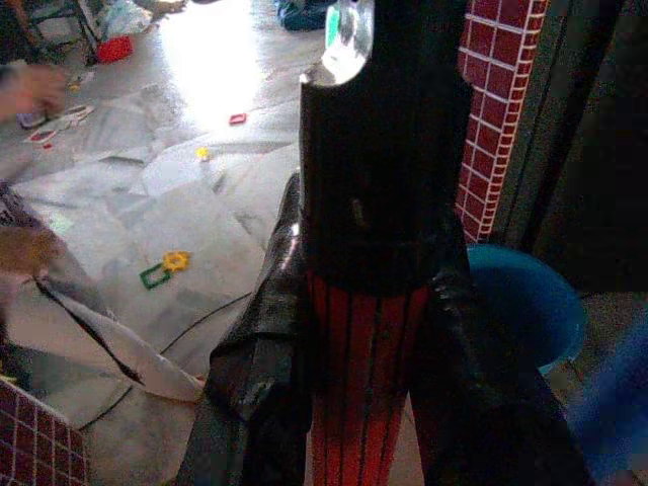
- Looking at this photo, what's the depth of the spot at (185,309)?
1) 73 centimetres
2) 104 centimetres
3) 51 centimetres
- 2
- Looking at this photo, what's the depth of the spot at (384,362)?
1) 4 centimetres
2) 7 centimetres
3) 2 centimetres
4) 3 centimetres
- 2
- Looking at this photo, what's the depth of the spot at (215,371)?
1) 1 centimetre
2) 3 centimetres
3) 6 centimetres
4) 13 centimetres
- 3
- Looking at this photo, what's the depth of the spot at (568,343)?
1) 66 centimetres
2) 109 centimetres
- 1
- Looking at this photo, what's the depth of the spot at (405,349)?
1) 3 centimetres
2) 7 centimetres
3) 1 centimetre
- 2
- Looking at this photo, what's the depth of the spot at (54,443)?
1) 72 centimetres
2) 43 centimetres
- 1
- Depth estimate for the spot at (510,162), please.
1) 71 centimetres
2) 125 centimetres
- 1
